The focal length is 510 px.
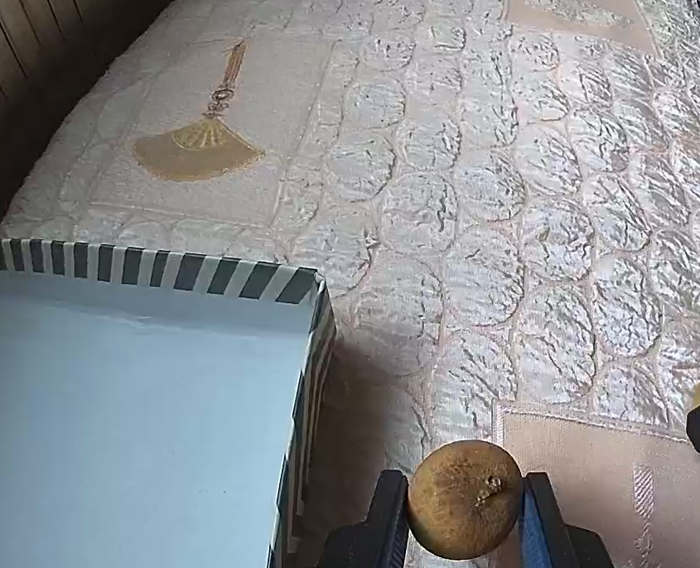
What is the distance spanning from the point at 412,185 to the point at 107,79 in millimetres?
218

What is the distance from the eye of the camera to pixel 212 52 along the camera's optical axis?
0.277 m

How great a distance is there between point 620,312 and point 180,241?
17.2 centimetres

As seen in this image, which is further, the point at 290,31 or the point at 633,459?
the point at 290,31

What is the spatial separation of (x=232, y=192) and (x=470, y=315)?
0.372 ft

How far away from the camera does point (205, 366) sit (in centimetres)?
17.0

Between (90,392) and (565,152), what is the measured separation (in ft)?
0.722

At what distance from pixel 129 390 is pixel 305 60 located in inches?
7.46

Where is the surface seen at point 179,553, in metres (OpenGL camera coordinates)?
(-0.058, -0.081, -0.139)

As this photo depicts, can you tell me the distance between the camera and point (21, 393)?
173mm

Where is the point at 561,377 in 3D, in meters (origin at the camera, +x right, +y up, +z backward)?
(0.070, -0.031, -0.157)

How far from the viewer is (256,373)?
16.7 cm

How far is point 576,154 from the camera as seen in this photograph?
0.214 meters

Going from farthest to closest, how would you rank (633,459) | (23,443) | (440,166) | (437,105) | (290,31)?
(290,31)
(437,105)
(440,166)
(23,443)
(633,459)

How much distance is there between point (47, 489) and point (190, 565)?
6.5cm

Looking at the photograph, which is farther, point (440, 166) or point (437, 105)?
point (437, 105)

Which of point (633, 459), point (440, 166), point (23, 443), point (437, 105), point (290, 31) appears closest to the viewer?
point (633, 459)

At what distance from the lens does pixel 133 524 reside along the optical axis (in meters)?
0.145

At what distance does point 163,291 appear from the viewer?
16.7cm

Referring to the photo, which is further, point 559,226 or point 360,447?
point 559,226

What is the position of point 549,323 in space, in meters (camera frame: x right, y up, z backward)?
(0.069, -0.013, -0.167)

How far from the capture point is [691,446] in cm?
13.9

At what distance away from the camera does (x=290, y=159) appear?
22.0 centimetres
